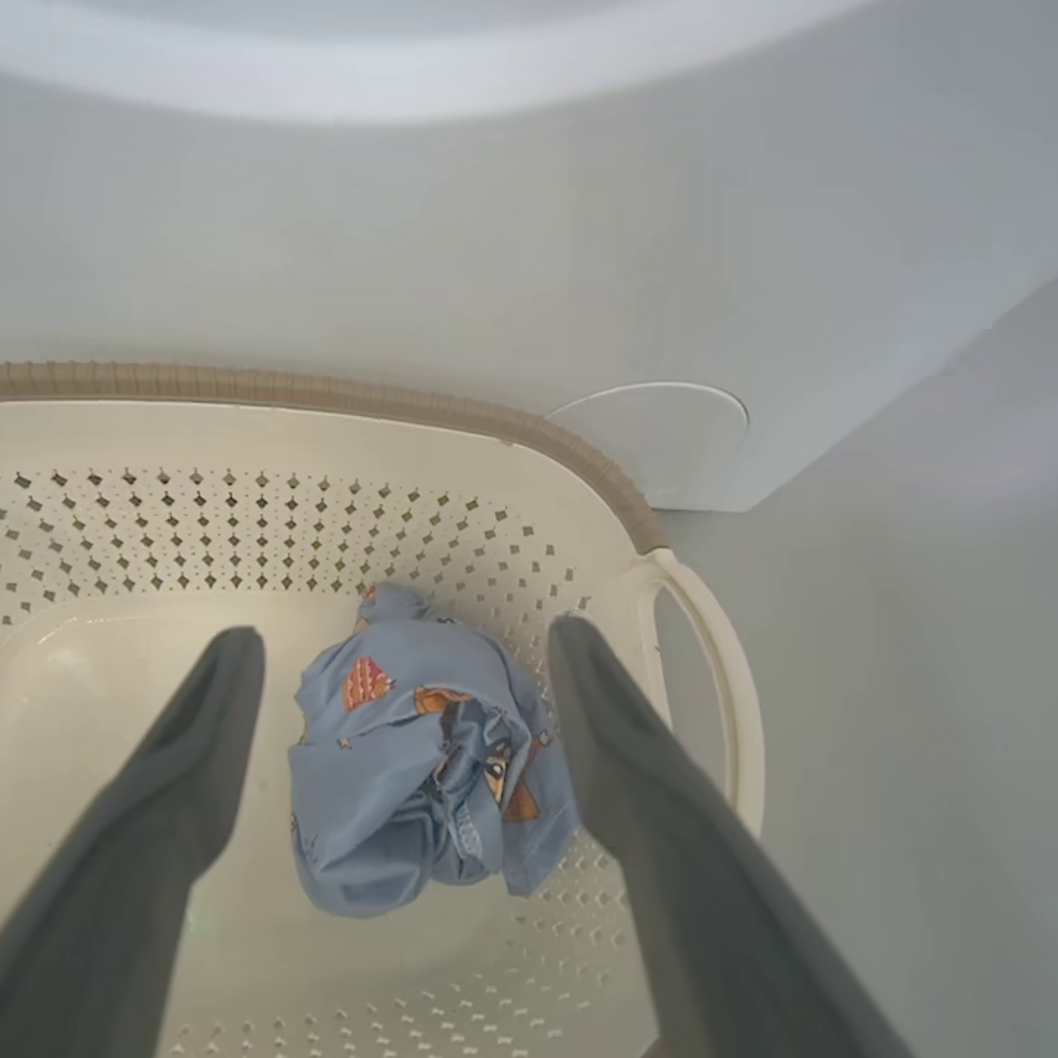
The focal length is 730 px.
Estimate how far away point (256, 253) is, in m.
0.20
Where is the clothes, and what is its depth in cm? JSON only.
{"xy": [429, 764], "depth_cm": 21.8}
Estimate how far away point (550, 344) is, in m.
0.24
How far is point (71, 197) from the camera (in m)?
0.18
